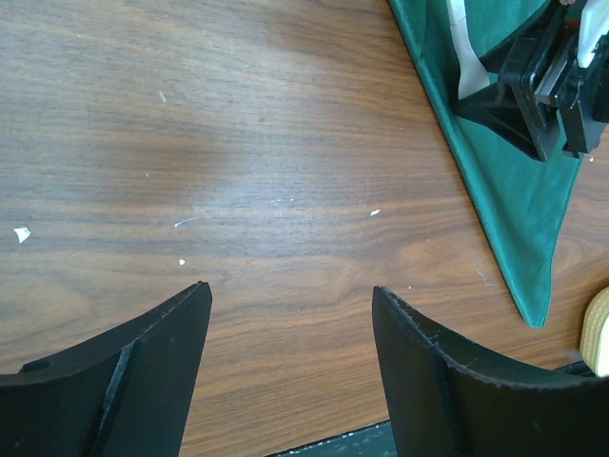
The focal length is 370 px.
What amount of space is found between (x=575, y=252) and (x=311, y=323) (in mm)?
346

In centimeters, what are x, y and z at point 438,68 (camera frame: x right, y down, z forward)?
(9.5, -12.2, 27.5)

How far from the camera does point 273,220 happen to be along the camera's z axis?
264 millimetres

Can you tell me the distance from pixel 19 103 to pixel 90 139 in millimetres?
34

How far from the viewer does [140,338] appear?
89 millimetres

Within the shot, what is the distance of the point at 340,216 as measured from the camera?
0.286 meters

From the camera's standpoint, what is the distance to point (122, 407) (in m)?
0.078

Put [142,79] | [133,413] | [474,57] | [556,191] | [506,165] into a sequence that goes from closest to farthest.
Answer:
1. [133,413]
2. [142,79]
3. [474,57]
4. [506,165]
5. [556,191]

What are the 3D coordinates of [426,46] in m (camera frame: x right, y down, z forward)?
(0.084, -0.134, 0.266)

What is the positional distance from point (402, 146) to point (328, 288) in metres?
0.127

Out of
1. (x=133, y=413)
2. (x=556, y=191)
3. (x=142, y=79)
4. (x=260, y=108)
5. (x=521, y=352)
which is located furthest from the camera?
(x=521, y=352)

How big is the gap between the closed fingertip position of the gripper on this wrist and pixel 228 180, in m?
0.119

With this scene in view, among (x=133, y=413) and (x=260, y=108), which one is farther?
(x=260, y=108)

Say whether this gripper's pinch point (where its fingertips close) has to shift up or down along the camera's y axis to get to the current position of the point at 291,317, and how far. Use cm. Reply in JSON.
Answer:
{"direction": "down", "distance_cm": 4.4}

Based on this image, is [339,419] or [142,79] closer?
[142,79]

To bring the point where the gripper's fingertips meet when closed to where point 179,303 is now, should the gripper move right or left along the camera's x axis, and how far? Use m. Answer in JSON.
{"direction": "left", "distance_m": 0.034}

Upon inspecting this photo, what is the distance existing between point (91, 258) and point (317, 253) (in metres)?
0.152

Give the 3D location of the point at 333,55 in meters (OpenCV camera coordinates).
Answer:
(0.015, -0.117, 0.245)

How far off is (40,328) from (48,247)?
53 mm

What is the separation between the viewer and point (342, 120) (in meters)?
0.262

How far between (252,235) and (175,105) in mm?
97

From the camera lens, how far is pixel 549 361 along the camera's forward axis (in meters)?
0.497

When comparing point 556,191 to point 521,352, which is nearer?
point 556,191

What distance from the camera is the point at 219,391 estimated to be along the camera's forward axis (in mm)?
290

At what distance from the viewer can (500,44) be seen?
254mm

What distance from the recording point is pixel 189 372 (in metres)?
0.122

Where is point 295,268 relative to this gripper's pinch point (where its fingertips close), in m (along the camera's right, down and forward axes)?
(-0.003, 0.004, 0.136)
